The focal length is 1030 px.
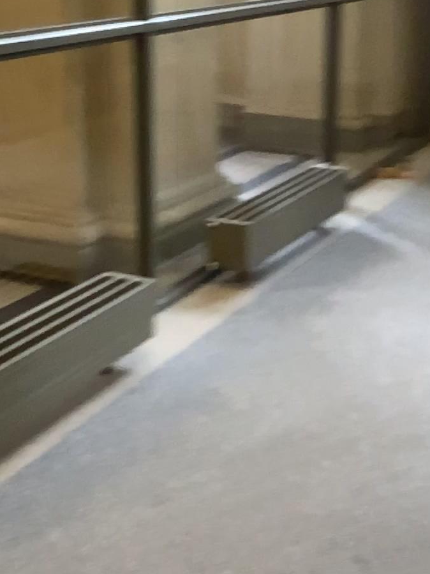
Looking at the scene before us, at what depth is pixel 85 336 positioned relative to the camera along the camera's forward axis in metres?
3.24

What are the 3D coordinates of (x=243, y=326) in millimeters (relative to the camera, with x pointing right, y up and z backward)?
(110, -154, -3997)

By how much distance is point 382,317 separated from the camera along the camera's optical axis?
161 inches

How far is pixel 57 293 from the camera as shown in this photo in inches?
143

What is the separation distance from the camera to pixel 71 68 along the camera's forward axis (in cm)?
445

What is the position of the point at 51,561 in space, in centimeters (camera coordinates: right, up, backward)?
(-39, -66, -254)

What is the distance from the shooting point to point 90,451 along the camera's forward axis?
3049 mm

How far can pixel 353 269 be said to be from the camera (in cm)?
463

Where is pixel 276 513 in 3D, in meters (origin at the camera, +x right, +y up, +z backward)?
(0.16, -0.59, -2.73)

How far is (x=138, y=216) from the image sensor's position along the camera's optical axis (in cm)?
466

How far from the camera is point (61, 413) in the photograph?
10.7 feet

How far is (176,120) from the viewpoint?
489cm
